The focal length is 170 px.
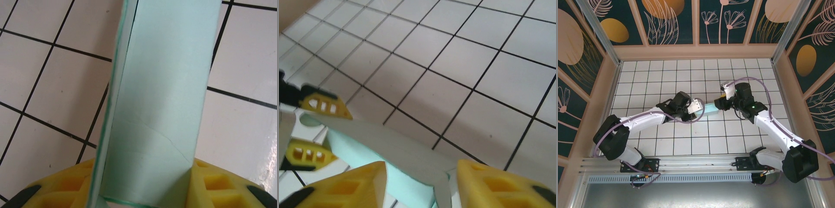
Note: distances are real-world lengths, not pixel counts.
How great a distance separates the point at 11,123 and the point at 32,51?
10.2cm

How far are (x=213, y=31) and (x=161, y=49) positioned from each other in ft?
0.10

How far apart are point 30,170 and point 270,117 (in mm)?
264

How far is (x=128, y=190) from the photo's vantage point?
0.208ft

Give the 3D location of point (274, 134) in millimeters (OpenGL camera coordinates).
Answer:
(124, -27, -153)

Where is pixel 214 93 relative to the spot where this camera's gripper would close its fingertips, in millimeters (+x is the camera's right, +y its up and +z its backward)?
(76, 46, -79)

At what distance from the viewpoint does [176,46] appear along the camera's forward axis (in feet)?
0.26

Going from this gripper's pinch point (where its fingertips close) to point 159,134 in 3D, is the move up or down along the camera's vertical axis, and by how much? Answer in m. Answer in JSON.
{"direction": "up", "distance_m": 0.021}

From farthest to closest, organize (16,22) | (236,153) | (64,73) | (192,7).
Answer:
(16,22)
(64,73)
(236,153)
(192,7)

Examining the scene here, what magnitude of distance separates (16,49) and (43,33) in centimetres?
4.8

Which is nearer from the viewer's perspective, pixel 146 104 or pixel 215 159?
pixel 146 104

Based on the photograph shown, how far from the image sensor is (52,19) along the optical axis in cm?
24.1

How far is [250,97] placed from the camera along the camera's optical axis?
0.16 meters

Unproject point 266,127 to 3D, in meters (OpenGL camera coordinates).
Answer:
(0.118, -0.020, -0.156)

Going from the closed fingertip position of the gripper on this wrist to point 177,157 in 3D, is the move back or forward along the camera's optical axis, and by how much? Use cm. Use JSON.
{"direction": "back", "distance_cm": 2.0}

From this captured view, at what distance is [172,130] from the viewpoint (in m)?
0.07

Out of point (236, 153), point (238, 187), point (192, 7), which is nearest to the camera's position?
point (238, 187)

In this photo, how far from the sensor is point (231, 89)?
0.17 metres

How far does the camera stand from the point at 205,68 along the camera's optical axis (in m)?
0.08

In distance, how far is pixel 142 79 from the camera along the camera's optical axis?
0.07 metres

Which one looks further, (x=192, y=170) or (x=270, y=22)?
(x=270, y=22)

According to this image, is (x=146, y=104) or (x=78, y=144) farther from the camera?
(x=78, y=144)

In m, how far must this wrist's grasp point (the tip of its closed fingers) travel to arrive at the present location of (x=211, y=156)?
0.10

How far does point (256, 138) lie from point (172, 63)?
13.2cm

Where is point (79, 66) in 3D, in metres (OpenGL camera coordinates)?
(-0.073, 0.048, -0.215)

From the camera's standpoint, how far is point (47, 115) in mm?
212

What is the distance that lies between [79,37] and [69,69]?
4.5 cm
